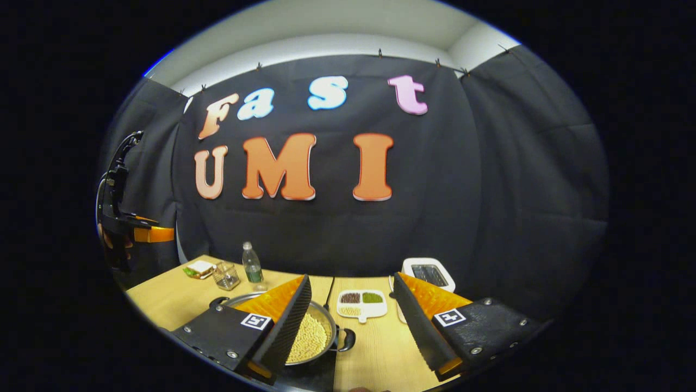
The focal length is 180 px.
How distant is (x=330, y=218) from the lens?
63.0 centimetres

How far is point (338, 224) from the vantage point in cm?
63.4

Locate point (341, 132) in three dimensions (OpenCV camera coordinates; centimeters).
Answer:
(-2.6, -26.7, 55.6)

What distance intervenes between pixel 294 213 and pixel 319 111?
1.444ft

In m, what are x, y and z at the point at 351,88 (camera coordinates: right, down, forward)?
(0.010, -0.492, 0.543)

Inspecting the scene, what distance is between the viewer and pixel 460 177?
55.6 cm

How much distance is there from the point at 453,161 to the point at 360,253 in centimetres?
54.0

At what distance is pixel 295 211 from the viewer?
0.629 meters

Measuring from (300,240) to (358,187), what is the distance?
1.105 feet

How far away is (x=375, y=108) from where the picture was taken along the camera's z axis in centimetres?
55.1

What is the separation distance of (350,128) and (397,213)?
38.1 cm

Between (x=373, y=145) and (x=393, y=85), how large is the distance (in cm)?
32.2

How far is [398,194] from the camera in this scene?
0.590 metres

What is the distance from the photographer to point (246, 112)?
1.857 feet

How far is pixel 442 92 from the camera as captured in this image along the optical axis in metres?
0.524

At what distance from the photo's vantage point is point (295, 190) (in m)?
0.615

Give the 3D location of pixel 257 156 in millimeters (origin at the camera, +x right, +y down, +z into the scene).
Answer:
(-350, -190, 580)

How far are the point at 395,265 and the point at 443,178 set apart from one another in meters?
0.440
